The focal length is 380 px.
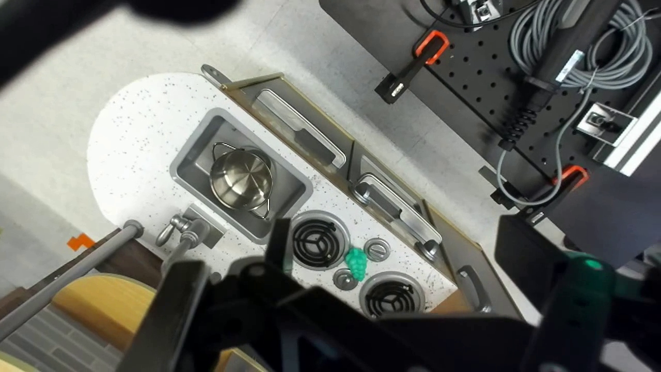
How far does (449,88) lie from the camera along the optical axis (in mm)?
533

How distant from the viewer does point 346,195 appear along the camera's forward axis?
2.466 feet

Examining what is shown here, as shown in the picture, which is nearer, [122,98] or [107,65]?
[122,98]

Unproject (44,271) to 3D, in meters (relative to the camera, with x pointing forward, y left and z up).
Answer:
(1.634, 1.232, -0.366)

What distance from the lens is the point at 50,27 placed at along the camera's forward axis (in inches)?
51.40

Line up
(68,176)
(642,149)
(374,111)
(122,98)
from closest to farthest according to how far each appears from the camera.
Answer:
(642,149)
(122,98)
(374,111)
(68,176)

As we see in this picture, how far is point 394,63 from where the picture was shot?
0.53 m

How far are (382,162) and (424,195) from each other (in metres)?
0.19

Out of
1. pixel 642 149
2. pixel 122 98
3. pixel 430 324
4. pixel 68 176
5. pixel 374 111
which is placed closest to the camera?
pixel 430 324

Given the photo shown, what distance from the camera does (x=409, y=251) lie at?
0.76 metres

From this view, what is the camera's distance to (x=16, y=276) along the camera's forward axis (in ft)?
5.45

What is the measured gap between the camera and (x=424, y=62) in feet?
1.67

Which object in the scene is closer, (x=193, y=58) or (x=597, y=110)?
(x=597, y=110)

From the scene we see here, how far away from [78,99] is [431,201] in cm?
132.9

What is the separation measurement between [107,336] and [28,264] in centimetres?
142.1

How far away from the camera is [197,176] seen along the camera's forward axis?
31.58 inches

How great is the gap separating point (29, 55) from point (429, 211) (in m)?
1.50

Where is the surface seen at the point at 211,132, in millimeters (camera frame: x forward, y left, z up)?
(773, 241, 111)

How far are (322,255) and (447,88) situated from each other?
416 millimetres

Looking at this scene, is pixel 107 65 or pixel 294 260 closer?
pixel 294 260

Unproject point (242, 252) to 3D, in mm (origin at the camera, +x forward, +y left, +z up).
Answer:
(813, 188, -142)

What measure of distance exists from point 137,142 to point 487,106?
0.65 m

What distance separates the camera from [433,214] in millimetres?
1198
